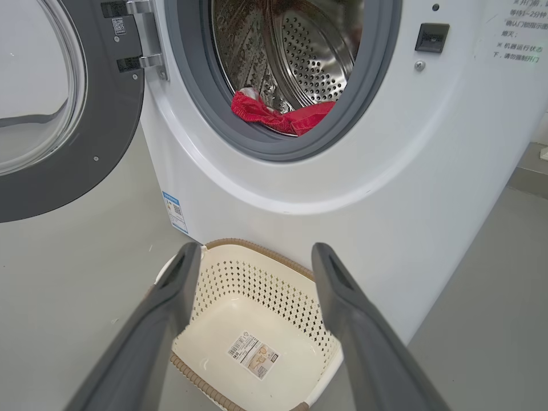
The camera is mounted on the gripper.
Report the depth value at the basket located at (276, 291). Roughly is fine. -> Looking through the camera, the basket located at (276, 291) is about 21 in away.
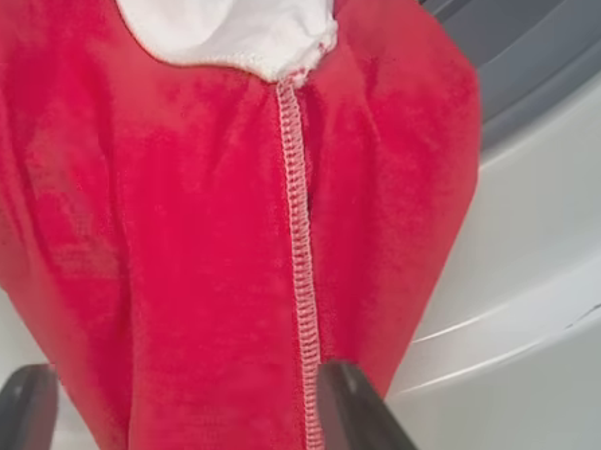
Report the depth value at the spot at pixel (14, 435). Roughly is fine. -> Looking through the camera, the spot at pixel (14, 435) is about 3 in away.
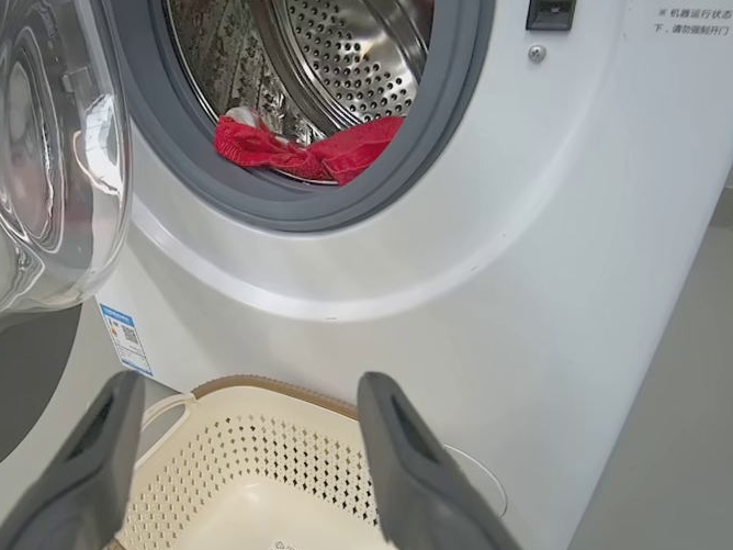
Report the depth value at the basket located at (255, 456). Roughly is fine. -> Looking through the camera, the basket located at (255, 456) is about 24 in away.
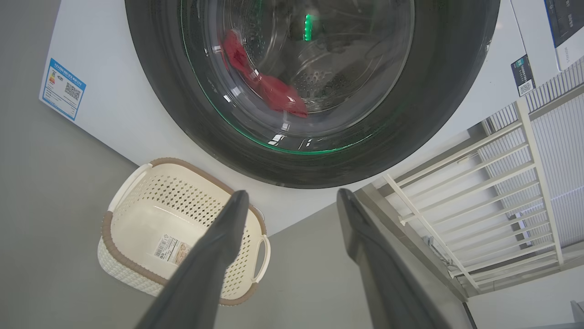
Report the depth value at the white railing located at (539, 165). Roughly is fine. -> Looking through the camera, the white railing located at (539, 165) is about 57 in away.
